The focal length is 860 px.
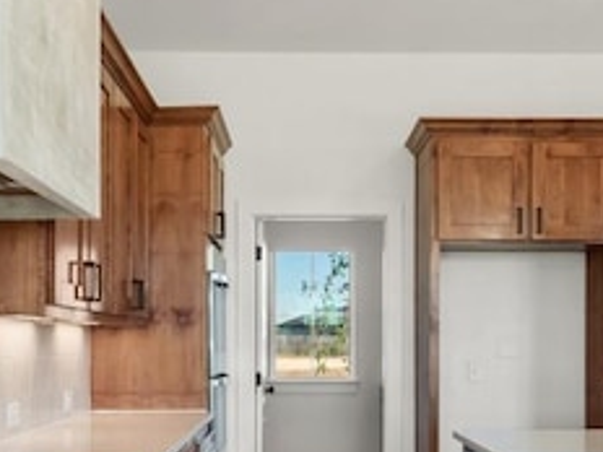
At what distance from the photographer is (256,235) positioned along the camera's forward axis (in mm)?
5337

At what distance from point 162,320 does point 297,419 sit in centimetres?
319

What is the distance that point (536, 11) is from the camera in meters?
4.69

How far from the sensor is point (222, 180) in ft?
17.0

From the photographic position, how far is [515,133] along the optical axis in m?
4.77

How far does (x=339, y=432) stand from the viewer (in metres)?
7.21

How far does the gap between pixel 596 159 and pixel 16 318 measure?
323 centimetres

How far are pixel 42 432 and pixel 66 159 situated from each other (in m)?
1.57

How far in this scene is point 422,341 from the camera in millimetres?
4870

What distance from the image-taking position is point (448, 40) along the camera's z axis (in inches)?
201

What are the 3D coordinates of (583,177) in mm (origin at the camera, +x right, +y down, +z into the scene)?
(1541, -248, 4747)

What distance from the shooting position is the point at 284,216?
5.30 metres

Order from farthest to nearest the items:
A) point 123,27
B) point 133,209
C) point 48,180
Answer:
point 123,27, point 133,209, point 48,180

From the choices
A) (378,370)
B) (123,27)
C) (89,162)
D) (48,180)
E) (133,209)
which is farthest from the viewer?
(378,370)

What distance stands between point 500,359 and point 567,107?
159 centimetres

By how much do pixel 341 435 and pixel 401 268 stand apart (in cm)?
253

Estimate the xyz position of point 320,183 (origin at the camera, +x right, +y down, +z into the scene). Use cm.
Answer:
(12, -24, 529)

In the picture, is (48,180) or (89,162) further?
(89,162)

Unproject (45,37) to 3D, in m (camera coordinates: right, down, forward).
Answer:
(-0.59, -0.43, 2.07)

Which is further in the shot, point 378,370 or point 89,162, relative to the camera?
point 378,370

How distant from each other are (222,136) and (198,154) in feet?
1.28

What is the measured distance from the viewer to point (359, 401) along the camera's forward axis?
725 cm

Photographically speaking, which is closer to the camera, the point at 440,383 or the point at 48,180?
the point at 48,180
